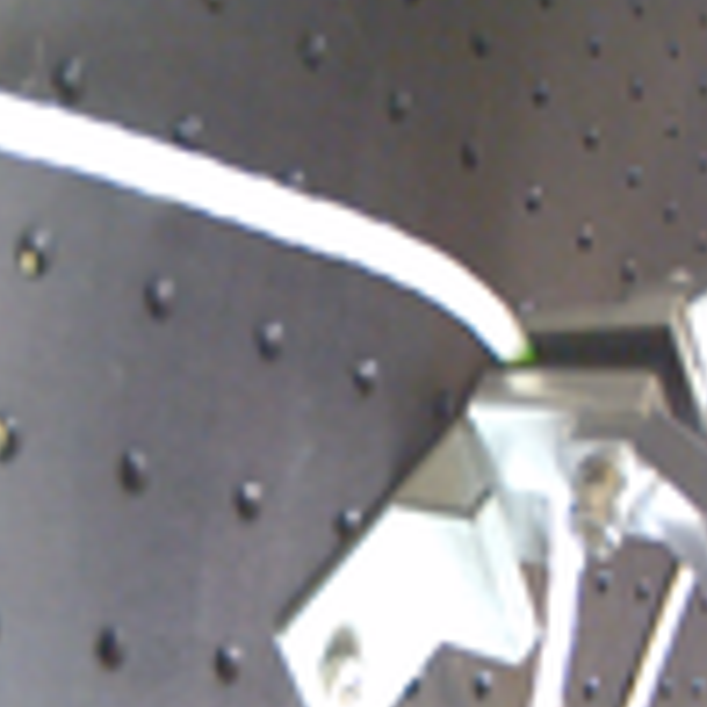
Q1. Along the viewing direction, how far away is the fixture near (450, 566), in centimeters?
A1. In camera coordinates, the fixture near (450, 566) has a depth of 16 cm.

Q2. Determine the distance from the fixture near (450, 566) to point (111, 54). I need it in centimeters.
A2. The 3D distance between the fixture near (450, 566) and point (111, 54) comes to 10 cm.

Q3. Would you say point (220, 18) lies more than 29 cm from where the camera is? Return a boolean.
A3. False

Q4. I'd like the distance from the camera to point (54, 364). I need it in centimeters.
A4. The distance between the lens and point (54, 364) is 12 cm.

